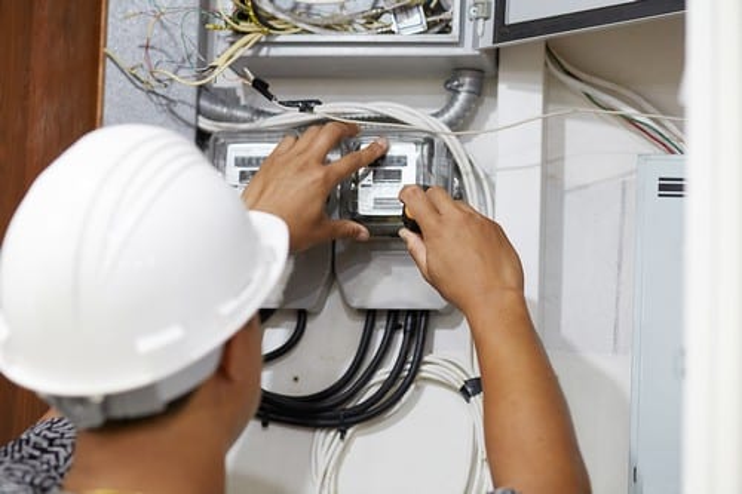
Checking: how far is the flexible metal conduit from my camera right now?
6.0 feet
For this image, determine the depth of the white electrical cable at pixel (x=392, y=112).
6.0 feet
